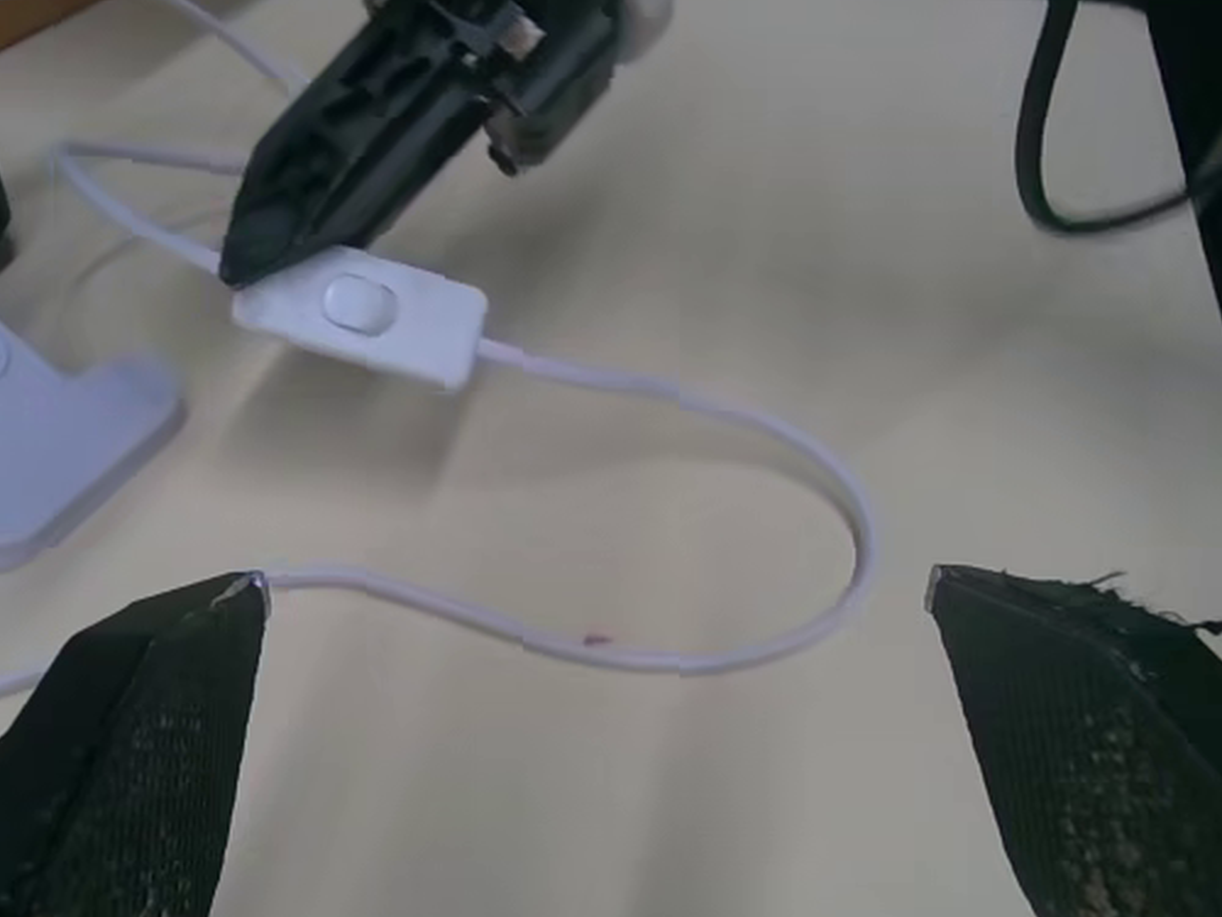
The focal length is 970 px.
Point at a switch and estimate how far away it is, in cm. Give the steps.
Position in the image: (355, 314)
Opposite edges: (326, 294), (393, 316)
Span in pixels = √((393 − 326)² + (316 − 294)²) = 71 px
Real span ≈ 1.6 cm
Depth = focal length × real span ÷ span in pixels = 970 × 1.6 ÷ 71 = 21.9 cm
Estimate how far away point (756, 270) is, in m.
0.332
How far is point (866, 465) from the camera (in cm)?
26.6
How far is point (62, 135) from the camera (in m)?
0.374
